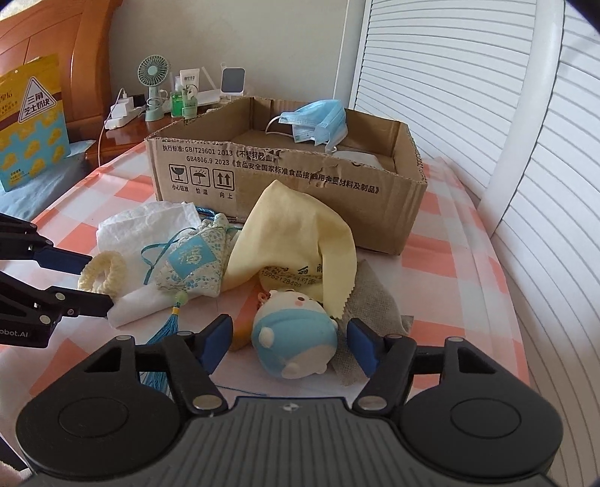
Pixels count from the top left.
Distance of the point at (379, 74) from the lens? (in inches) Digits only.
27.0
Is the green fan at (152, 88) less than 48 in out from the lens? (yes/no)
Yes
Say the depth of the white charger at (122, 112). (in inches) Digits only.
25.3
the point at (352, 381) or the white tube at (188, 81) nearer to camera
point at (352, 381)
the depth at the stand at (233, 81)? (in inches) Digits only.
25.9
